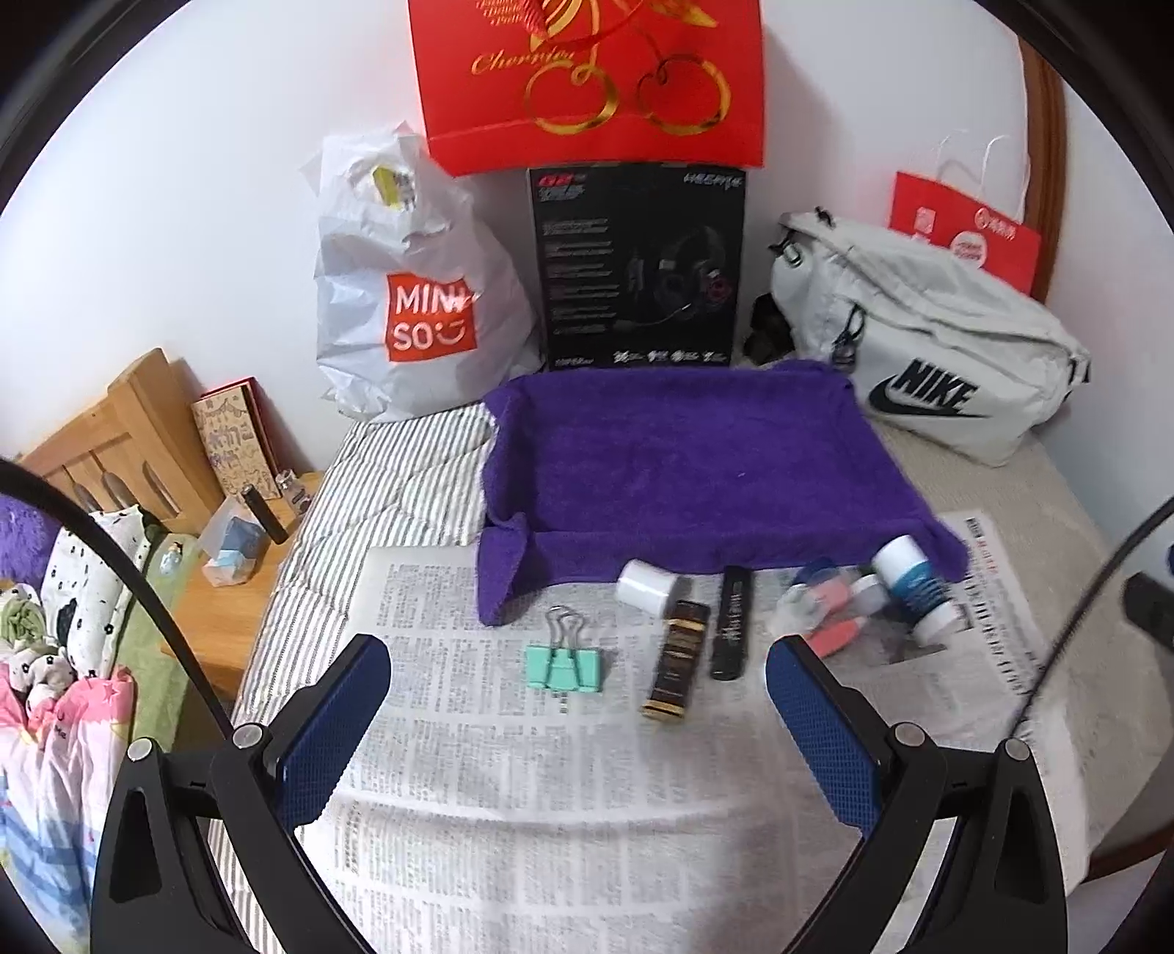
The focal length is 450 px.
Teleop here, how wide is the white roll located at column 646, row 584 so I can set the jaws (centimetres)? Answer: 4 cm
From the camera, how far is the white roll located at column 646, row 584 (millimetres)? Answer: 267 mm
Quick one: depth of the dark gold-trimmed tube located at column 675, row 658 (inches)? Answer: 10 in
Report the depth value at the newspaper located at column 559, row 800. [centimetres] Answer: 20 cm
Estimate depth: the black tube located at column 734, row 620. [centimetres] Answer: 26 cm
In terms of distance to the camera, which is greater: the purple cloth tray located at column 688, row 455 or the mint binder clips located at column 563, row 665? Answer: The purple cloth tray
